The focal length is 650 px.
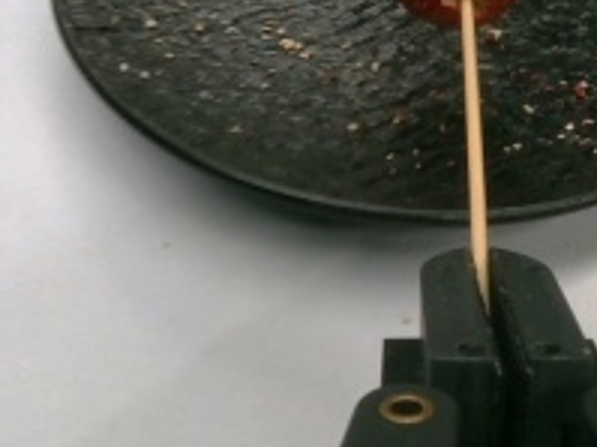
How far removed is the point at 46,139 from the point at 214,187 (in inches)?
1.93

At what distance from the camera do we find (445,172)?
152 mm

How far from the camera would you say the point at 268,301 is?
0.511 ft

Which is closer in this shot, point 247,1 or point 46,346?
point 46,346

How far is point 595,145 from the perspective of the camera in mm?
155

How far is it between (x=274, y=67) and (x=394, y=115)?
3.6 centimetres

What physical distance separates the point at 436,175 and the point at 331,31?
0.066 m

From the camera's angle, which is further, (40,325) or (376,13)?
(376,13)

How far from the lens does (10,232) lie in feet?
0.567

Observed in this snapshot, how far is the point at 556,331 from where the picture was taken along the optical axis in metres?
0.073

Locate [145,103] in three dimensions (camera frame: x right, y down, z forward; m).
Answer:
(-0.035, -0.028, 0.164)

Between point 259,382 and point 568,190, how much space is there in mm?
82

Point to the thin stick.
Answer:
(472, 133)

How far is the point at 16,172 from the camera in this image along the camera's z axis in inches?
7.25

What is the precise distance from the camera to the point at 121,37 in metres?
0.181

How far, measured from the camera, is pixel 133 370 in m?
0.148

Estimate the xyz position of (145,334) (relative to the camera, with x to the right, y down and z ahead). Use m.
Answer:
(-0.034, 0.025, 0.153)

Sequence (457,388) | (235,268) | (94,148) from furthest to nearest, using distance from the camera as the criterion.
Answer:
(94,148) > (235,268) > (457,388)
